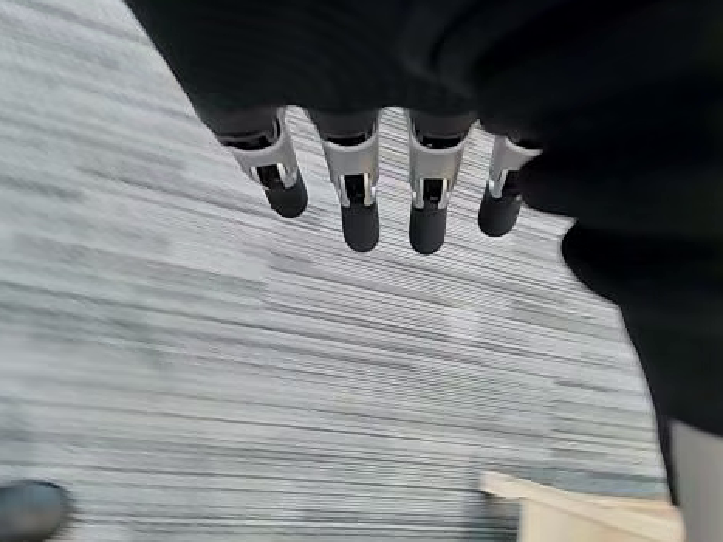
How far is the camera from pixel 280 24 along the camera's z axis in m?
0.074

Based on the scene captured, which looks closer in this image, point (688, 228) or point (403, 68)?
point (688, 228)

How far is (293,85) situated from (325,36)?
14 mm

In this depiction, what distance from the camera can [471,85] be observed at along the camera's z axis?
2.64 inches

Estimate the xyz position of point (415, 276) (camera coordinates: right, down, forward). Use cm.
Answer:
(7.0, 0.7, 61.4)

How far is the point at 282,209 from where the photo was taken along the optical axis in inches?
7.17

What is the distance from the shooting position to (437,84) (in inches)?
3.15

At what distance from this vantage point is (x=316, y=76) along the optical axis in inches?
3.31

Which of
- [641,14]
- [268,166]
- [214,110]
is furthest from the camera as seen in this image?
[268,166]

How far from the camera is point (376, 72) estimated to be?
81 millimetres

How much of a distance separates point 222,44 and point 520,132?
0.158ft

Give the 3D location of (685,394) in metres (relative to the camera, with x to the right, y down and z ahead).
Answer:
(0.044, 0.017, 0.062)

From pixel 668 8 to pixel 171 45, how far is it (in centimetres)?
7.1

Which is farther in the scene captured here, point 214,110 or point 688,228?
point 214,110

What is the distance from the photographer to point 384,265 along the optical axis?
0.603m

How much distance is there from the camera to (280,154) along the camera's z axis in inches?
5.78

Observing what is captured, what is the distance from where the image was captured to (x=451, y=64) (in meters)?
0.067

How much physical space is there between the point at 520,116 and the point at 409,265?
1.809 ft

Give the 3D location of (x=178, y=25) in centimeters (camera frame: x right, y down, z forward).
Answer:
(-2.7, -3.7, 7.8)

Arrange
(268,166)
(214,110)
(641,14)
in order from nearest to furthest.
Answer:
(641,14), (214,110), (268,166)

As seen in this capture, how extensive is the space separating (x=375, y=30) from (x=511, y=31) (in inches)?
0.86

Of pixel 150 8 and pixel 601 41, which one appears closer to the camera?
pixel 601 41
